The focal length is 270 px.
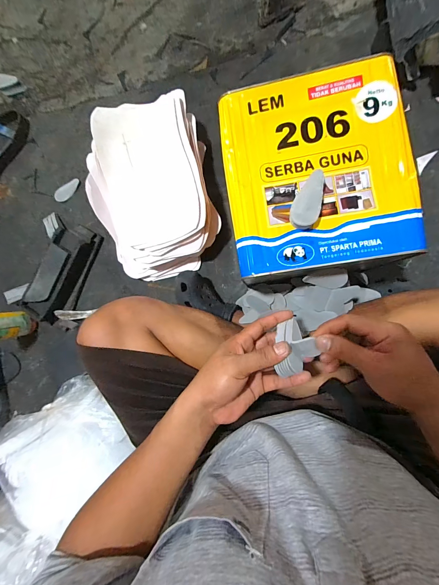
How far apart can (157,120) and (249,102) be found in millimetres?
249

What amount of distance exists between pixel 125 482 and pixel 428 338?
412 mm

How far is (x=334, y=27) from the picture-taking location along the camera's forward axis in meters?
0.573

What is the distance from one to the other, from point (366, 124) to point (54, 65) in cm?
78.9

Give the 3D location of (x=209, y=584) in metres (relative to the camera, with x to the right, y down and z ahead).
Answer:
(-0.007, 0.195, 0.179)

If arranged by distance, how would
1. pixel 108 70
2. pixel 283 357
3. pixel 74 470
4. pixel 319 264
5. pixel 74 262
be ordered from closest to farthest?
pixel 283 357 → pixel 319 264 → pixel 74 470 → pixel 74 262 → pixel 108 70

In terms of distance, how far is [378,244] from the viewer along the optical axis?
333mm

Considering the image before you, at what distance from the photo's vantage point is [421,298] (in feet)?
1.268

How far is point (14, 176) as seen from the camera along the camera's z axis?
680mm

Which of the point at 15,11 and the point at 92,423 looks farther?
the point at 15,11

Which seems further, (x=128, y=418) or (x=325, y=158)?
(x=128, y=418)

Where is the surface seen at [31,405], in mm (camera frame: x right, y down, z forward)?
(-461, 277, 657)

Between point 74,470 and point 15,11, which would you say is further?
point 15,11

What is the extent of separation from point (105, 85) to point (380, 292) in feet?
2.619

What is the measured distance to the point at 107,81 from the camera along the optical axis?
67.0cm

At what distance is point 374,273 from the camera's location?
0.534 metres

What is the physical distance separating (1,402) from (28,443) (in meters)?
0.288

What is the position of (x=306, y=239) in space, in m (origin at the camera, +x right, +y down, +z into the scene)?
(0.113, -0.070, 0.351)

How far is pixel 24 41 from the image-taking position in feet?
2.300

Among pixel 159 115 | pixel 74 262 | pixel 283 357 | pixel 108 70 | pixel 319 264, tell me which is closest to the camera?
pixel 283 357

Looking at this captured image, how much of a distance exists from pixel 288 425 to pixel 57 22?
1.050 metres

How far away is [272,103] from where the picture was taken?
361 millimetres

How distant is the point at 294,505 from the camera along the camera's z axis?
24.0 centimetres
